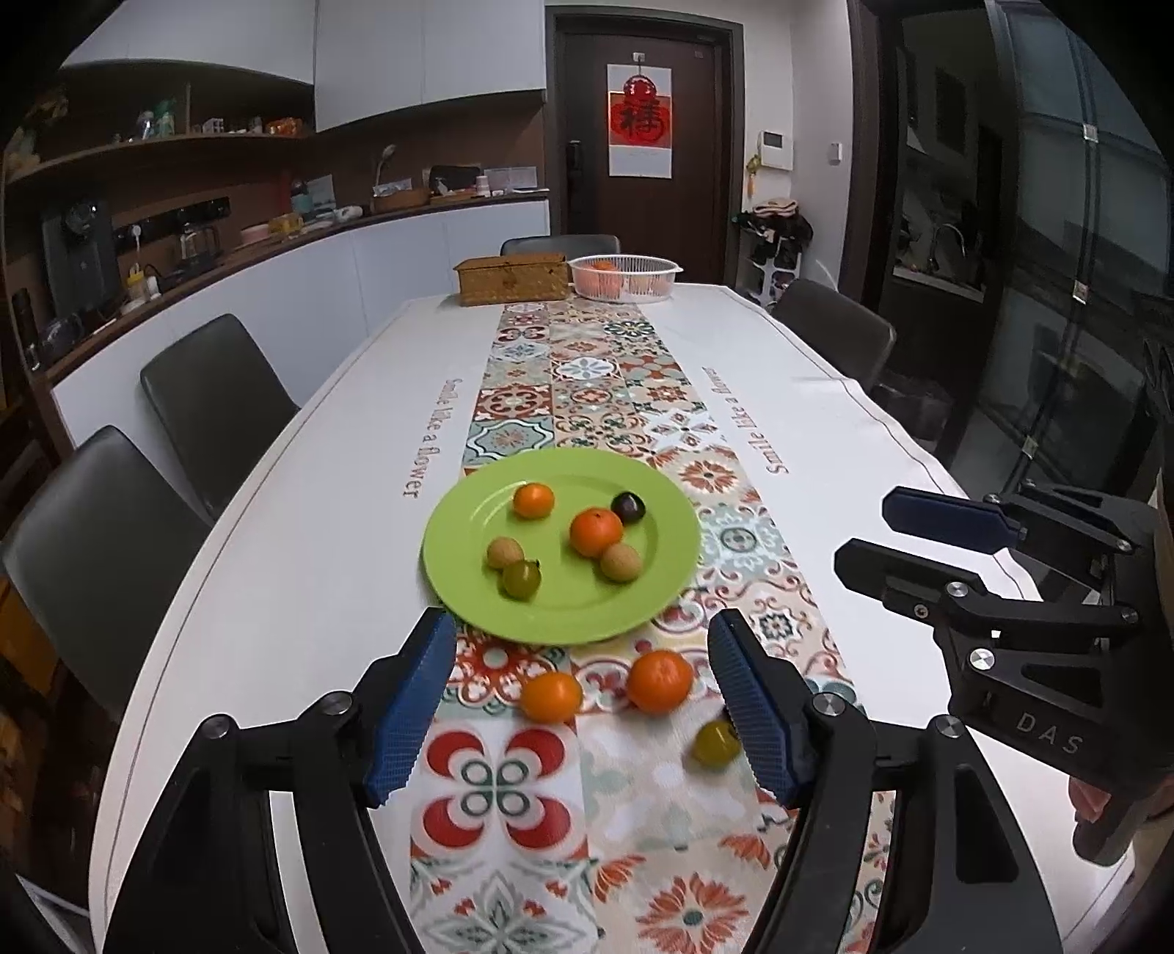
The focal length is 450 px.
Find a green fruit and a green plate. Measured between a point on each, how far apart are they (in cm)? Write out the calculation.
Green fruit: pixel (715, 746), depth ≈ 21.4 cm
Green plate: pixel (577, 604), depth ≈ 31.4 cm
Difference in the image plane ≈ 9.9 cm
Depth difference = 31.4 - 21.4 = 10.0 cm
Distance = √(difference in the image plane² + depth difference²) = √(9.9² + 10.0²) = 14.1 cm
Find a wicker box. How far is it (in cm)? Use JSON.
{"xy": [499, 279], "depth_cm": 93.3}
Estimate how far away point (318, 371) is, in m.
1.373
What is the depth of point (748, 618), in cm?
30.5
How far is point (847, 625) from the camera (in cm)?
29.3
